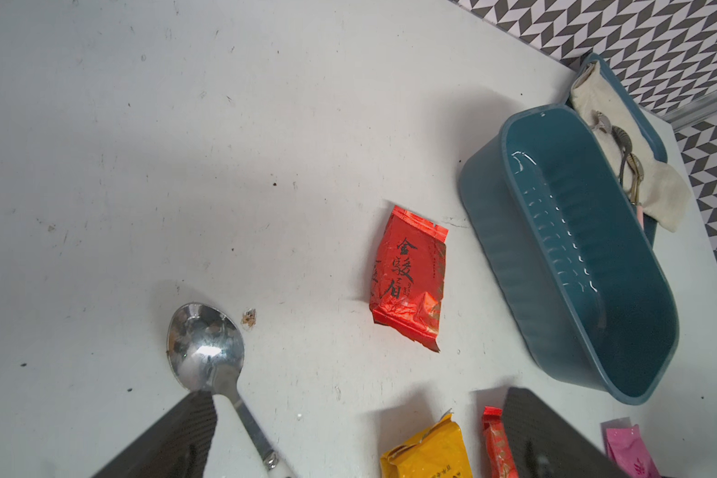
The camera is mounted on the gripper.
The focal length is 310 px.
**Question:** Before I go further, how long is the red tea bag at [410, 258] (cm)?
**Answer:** 8.7 centimeters

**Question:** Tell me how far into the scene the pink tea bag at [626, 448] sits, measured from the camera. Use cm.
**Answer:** 30.1 centimeters

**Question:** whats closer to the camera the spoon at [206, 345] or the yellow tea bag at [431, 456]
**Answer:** the spoon

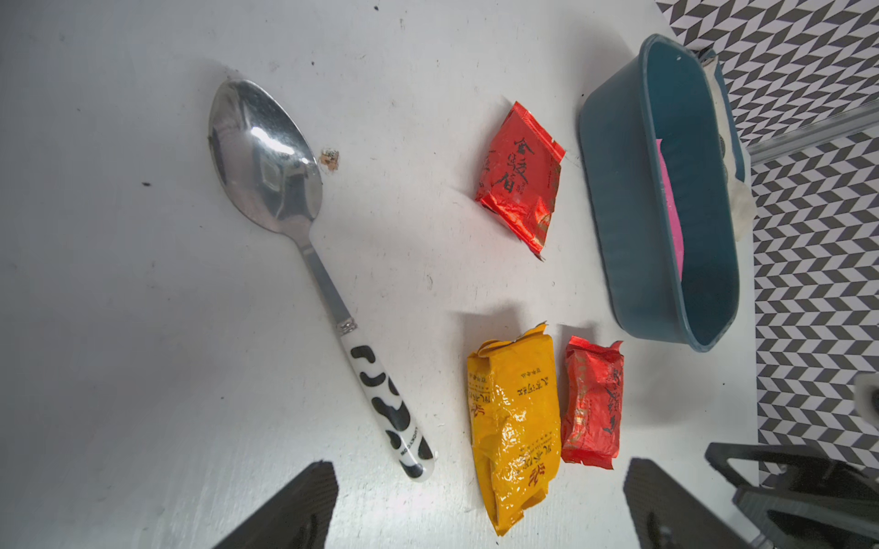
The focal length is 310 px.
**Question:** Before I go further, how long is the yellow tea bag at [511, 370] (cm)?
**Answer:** 9.7 centimeters

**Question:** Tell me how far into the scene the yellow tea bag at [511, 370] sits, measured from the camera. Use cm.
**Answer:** 18.2 centimeters

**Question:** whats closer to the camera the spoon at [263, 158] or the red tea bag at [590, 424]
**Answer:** the spoon

